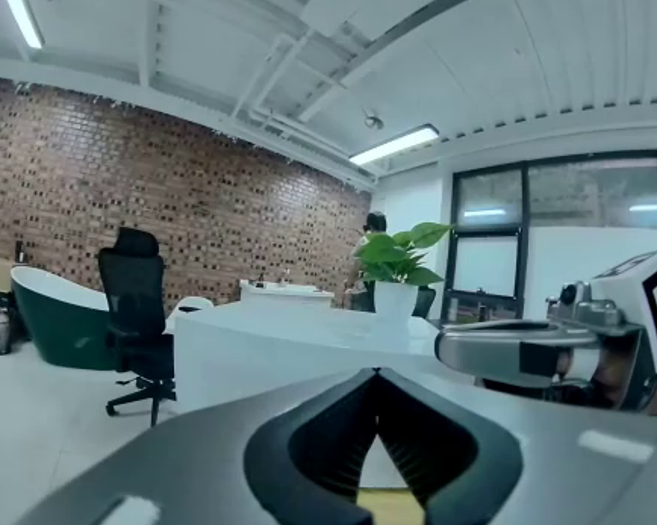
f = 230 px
depth check: the spot at pixel (289, 262) beyond the spot at pixel (267, 339)? Return a boolean.
Answer: true
Along the camera's optical axis, how much farther is the spot at pixel (324, 253) than the spot at pixel (429, 100)? Give it in feet.
Answer: ~5 ft
What is the distance between the camera and the spot at pixel (569, 239)? Give it in feet.
Answer: ~5 ft
Nearer to camera: the spot at pixel (513, 227), or the spot at pixel (218, 394)?
Answer: the spot at pixel (218, 394)
Please give distance of the spot at pixel (267, 339) from the spot at pixel (289, 262). Give it in feet.
Answer: ~9 ft
how far away is the spot at pixel (513, 227) from the spot at pixel (569, 239)
Give it in feet.
Answer: ~2 ft
